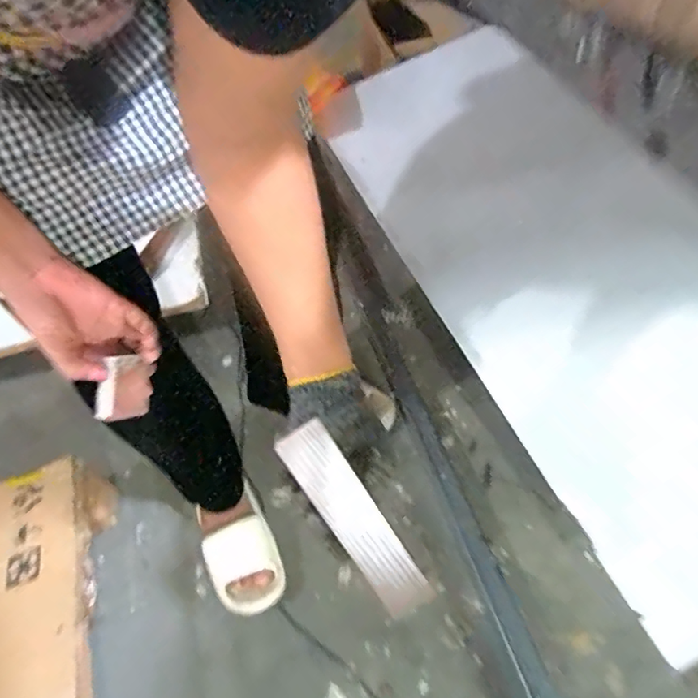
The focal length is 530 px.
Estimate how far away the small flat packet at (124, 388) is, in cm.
49.5
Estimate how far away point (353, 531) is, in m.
0.414
